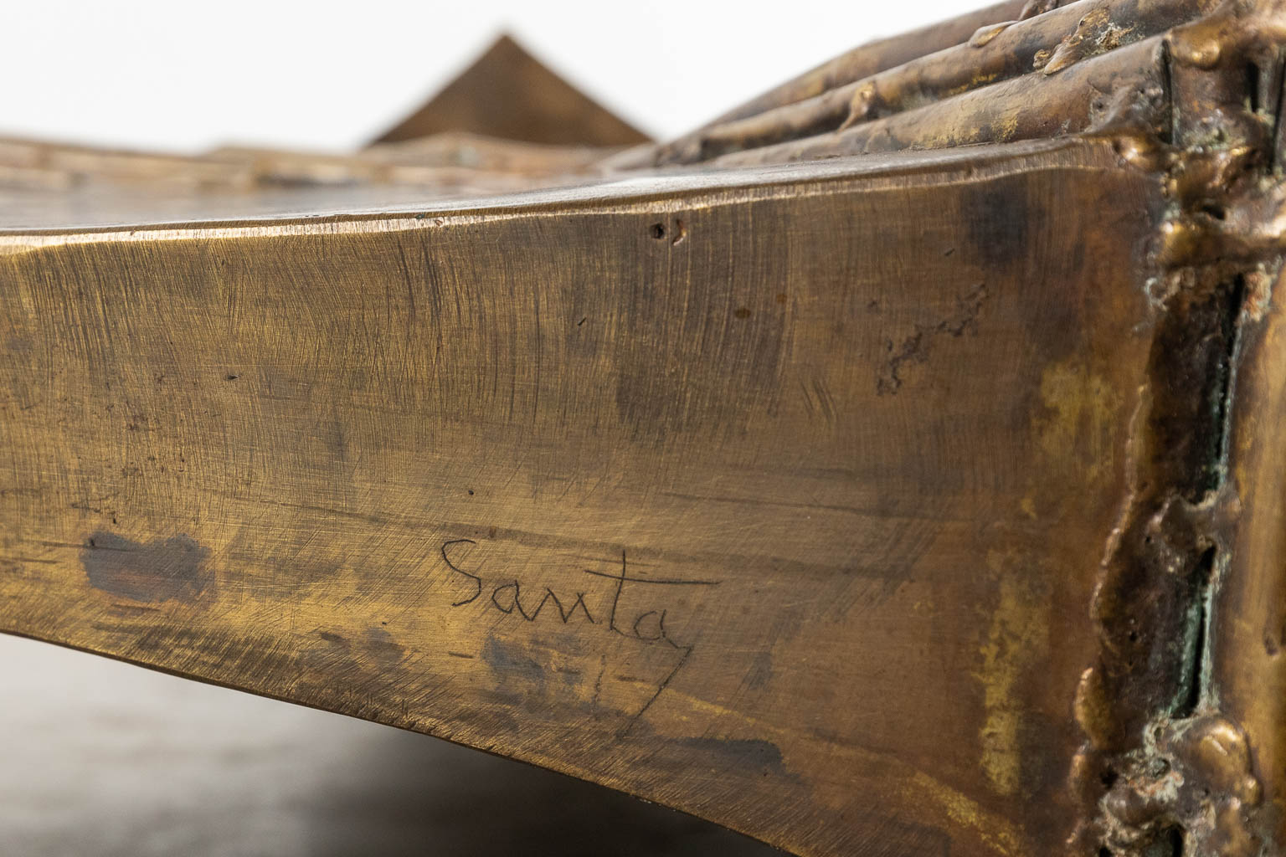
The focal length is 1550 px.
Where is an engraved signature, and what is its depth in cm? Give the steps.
Location: (570, 608)
Edges: (446, 564), (693, 646)
Span in the image = √((693 - 446)² + (646 - 564)²) = 260 px
Physical span ≈ 4.0 cm
Distance = focal length · physical span / span in the image = 1550 · 4.0 / 260 = 23.8 cm
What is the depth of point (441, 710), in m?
0.246
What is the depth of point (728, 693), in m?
0.236
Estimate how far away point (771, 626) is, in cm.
23.2
